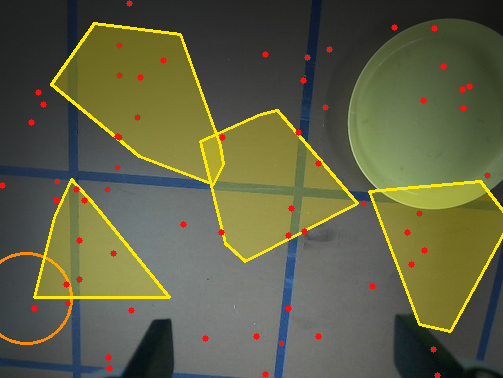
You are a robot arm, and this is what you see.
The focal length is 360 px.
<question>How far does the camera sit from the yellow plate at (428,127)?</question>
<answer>Approx. 37.4 centimetres</answer>
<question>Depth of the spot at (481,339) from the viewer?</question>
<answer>Approx. 42.5 centimetres</answer>
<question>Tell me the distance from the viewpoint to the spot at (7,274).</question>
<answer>Approx. 41.6 centimetres</answer>
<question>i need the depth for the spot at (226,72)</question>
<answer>Approx. 36.9 centimetres</answer>
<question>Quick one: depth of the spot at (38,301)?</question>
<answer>Approx. 42.3 centimetres</answer>
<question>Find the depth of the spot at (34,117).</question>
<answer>Approx. 38.0 centimetres</answer>
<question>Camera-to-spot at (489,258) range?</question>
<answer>Approx. 40.6 centimetres</answer>
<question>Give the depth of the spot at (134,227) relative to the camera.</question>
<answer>Approx. 40.3 centimetres</answer>
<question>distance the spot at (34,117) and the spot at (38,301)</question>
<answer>Approx. 21.3 centimetres</answer>
